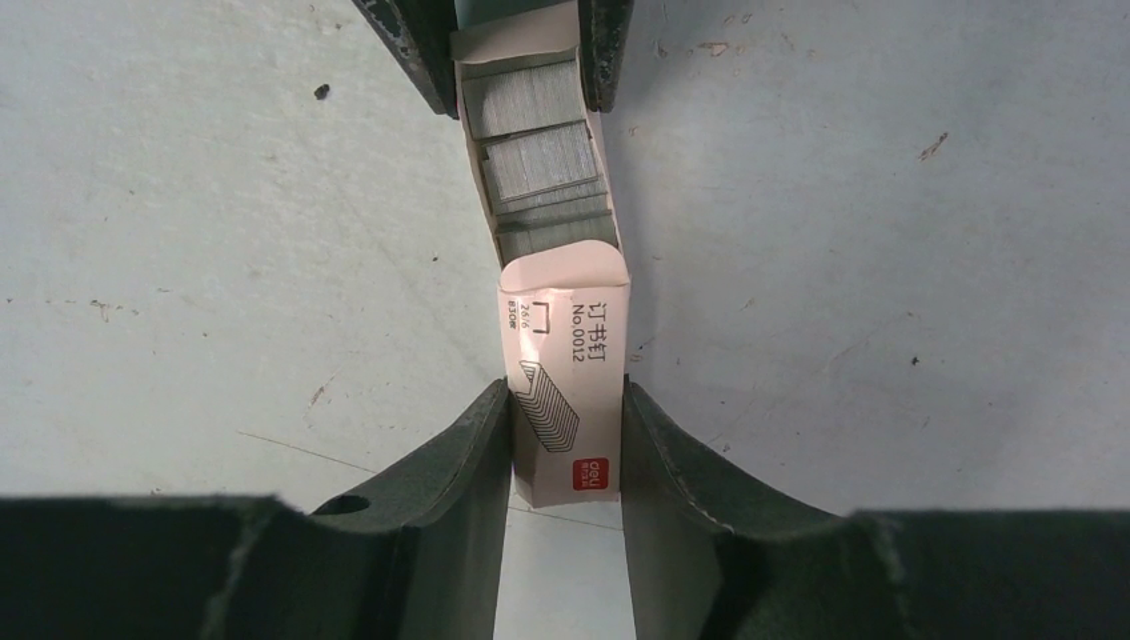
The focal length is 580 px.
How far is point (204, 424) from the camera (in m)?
0.160
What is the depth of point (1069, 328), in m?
0.144
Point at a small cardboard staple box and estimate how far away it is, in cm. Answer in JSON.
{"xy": [563, 283], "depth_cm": 12.4}
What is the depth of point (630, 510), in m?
0.115
